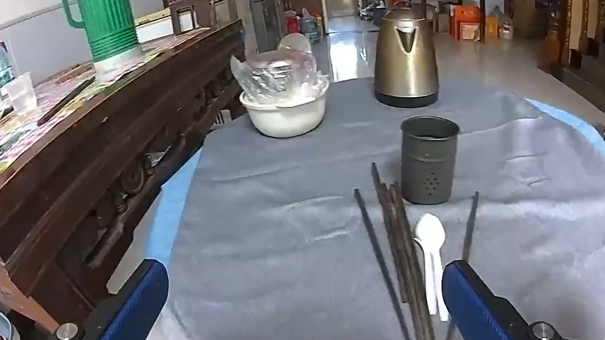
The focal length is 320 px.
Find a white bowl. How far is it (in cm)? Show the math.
Position in the image: (275, 121)
Edge pixels: (249, 116), (325, 111)
Apparent size = sqrt((325 - 249)^2 + (116 - 111)^2) = 76 px
True size: about 15.0 cm
Distance = focal length * true size / apparent size = 320 * 15.0 / 76 = 63.2 cm
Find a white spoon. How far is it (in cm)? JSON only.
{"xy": [430, 235], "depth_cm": 36.7}
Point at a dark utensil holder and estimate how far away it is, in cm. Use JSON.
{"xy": [430, 140], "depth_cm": 37.2}
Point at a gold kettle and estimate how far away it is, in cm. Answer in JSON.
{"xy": [407, 66], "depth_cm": 64.5}
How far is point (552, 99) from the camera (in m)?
1.981
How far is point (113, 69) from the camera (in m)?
0.613
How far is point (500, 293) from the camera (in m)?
0.285
